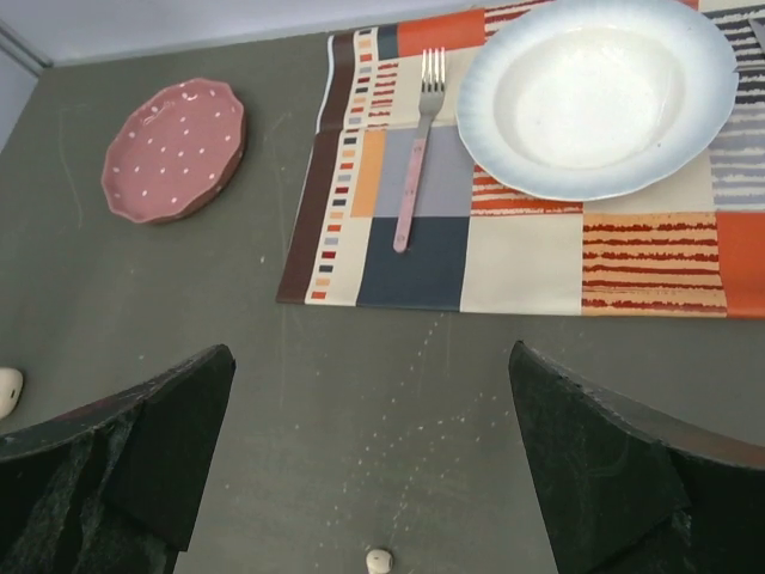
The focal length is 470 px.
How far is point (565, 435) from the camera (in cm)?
10.6
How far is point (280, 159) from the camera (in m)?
0.51
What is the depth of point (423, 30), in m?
0.49
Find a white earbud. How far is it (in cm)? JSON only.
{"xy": [12, 382], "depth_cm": 49.7}
